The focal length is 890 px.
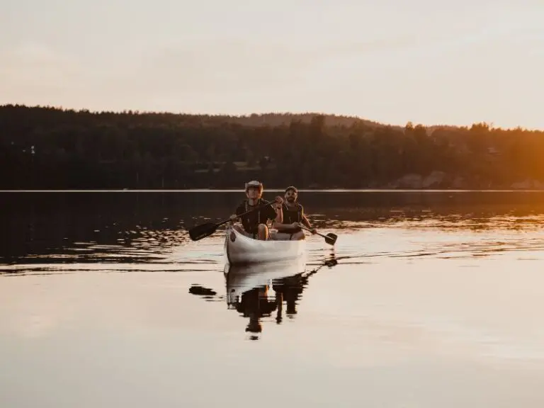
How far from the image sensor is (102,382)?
13.0m

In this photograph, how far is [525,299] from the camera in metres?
21.5

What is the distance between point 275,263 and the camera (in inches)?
1210

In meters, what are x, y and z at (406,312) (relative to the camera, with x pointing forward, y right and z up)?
(19.59, 2.97, -2.39)

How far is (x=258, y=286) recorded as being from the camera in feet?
79.9

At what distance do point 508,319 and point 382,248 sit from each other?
18962 mm

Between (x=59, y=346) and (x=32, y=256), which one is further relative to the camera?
(x=32, y=256)

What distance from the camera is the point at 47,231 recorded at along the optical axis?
4753 cm

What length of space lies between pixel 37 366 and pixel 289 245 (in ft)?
57.9

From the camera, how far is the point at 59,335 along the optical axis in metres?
16.5

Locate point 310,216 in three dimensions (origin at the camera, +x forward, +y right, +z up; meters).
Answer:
(67.50, 2.94, -0.94)

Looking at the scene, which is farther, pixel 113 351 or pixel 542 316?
pixel 542 316

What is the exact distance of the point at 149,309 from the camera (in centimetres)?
1962

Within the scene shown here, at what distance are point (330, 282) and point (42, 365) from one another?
1246cm

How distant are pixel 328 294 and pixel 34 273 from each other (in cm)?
949

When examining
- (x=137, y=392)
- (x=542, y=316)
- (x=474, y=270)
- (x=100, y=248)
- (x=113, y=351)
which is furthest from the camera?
(x=100, y=248)

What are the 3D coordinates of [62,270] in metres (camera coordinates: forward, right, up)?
(27.53, -6.50, -2.08)

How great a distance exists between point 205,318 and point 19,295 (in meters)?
5.69

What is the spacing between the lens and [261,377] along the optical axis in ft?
43.7

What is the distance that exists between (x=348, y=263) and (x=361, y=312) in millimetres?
11837

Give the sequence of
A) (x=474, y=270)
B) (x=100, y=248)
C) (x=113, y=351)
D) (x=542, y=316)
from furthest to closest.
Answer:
1. (x=100, y=248)
2. (x=474, y=270)
3. (x=542, y=316)
4. (x=113, y=351)

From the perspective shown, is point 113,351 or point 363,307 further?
point 363,307

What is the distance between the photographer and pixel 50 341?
52.3 feet
